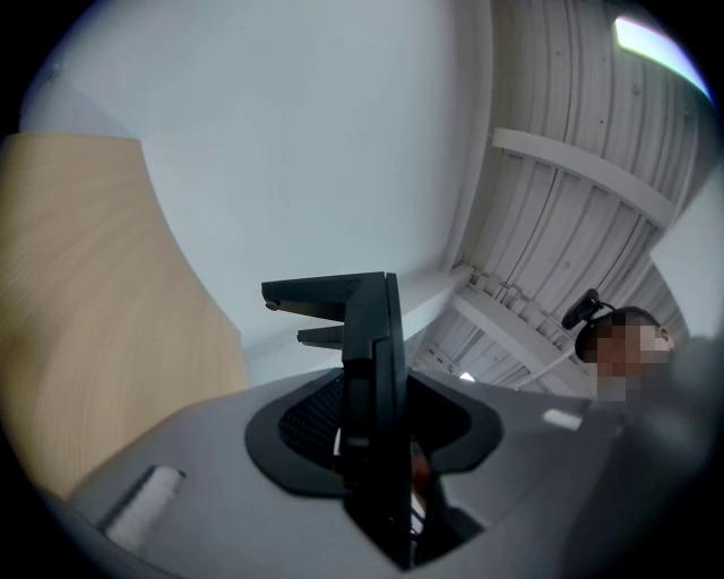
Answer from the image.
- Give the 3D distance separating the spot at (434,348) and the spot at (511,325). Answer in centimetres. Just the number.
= 165
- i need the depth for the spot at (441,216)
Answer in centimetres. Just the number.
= 121
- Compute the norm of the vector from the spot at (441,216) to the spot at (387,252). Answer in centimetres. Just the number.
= 55
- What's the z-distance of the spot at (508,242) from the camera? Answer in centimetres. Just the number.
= 126
